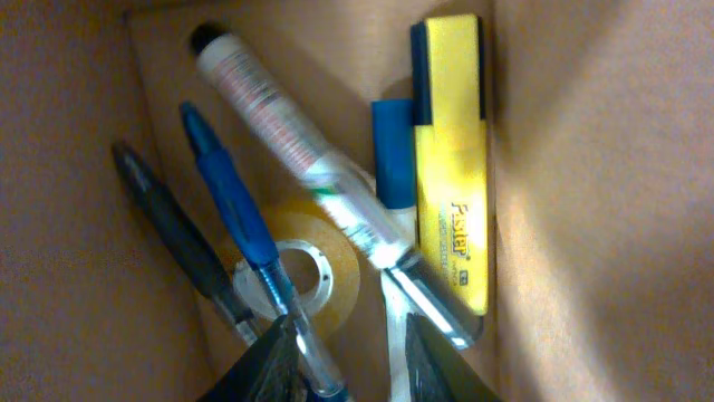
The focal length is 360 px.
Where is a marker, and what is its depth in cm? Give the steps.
Position in the image: (229, 66)
Edges: (196, 29), (473, 340)
Size in pixels = sqrt((473 - 196)^2 + (340 - 29)^2) = 416 px
Physical size: about 15.1 cm
Distance = focal length * physical size / size in pixels = 360 * 15.1 / 416 = 13.1 cm
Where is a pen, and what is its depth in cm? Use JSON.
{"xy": [184, 241], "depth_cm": 12.2}
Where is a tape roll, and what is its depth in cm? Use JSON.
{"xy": [304, 230], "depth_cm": 13.6}
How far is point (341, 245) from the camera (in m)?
0.138
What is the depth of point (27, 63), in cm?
8.9
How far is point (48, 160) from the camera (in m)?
0.092
